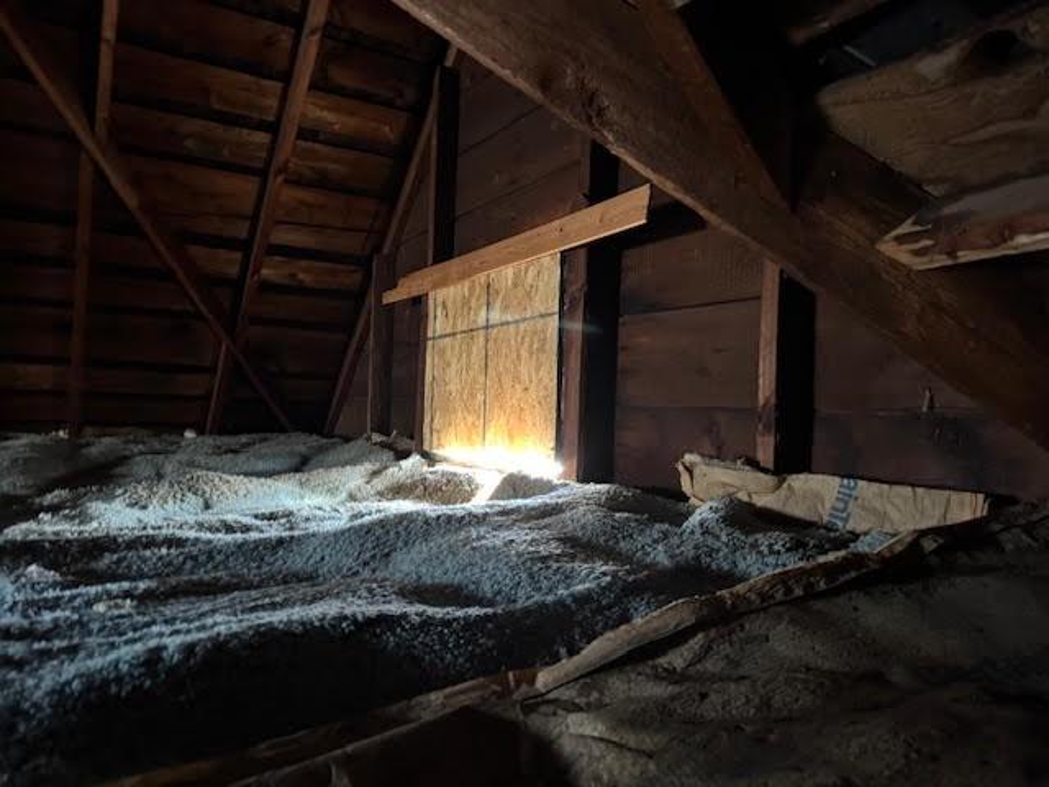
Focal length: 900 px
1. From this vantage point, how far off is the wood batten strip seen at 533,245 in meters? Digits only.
2.87
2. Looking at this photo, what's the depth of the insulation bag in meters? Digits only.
2.08
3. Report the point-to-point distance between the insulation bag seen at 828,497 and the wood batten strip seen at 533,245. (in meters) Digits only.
1.25
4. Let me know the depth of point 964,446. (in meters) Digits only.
1.95
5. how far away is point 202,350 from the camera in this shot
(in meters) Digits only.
4.26
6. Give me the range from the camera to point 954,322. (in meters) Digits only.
1.68
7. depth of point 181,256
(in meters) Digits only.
3.82
